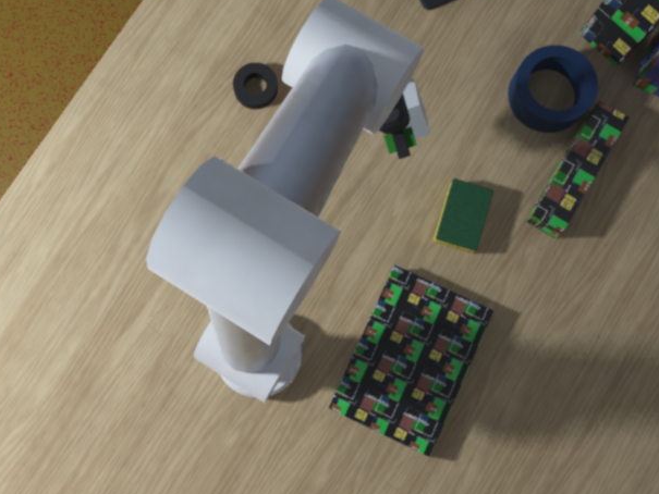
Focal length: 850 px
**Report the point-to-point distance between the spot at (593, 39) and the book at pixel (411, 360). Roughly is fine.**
0.52 m

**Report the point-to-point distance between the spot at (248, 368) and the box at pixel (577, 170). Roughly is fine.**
0.54 m

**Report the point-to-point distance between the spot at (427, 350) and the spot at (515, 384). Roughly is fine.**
0.13 m

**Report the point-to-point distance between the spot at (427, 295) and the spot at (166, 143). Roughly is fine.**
0.42 m

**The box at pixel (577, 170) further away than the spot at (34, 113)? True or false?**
False

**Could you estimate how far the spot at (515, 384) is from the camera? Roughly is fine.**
1.13 m

